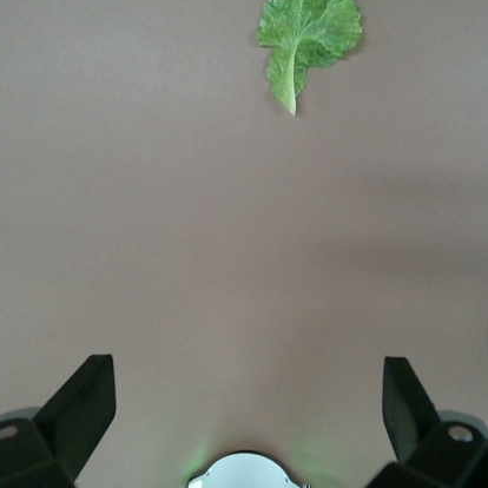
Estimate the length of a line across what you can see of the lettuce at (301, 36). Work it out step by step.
Physical span ~ 11.5 cm
Edges: (264, 3), (332, 64)
Span in the image = sqrt((332 - 264)**2 + (64 - 3)**2) = 91 px
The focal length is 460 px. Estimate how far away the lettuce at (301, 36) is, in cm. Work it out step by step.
Distance = focal length * physical span / span in the image = 460 * 11.5 / 91 = 58.1 cm
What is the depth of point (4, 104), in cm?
61.9
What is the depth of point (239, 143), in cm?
62.3
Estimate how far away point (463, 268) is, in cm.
65.2
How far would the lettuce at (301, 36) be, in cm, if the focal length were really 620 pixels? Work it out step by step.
Distance = focal length * physical span / span in the image = 620 * 11.5 / 91 = 78.4 cm
